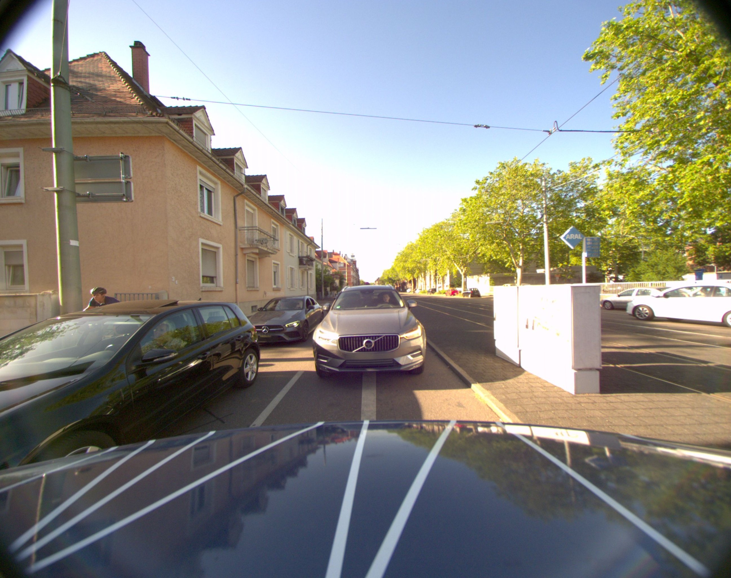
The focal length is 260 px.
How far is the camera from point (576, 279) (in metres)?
43.5

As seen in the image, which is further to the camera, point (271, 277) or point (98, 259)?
point (271, 277)

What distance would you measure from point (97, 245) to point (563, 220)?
36.6 m

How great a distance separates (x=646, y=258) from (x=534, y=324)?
101 ft

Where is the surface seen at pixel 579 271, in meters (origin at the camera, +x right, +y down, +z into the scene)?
(33.12, -3.14, 40.07)

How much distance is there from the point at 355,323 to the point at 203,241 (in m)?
10.1

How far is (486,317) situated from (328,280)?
2846 centimetres

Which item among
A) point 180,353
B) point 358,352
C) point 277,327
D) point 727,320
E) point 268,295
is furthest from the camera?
point 268,295

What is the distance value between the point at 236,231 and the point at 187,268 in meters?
4.49

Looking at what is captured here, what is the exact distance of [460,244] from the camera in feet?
132

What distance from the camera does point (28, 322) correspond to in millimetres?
5764

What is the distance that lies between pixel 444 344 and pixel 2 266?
1587 centimetres

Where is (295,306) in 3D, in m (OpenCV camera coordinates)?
(-3.00, 0.59, 10.71)

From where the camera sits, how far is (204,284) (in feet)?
39.1

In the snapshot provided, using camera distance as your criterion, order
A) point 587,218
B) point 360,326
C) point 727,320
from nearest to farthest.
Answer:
point 360,326, point 727,320, point 587,218

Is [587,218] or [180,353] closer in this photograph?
[180,353]

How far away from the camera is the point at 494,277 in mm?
43514

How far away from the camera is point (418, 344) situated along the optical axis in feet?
13.4

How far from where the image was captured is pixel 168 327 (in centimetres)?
287

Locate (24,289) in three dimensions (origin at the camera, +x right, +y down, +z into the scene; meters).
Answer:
(-12.71, -0.08, 9.53)

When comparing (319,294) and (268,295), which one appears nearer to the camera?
(268,295)

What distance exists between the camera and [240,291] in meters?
14.4

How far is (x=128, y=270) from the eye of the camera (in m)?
9.24
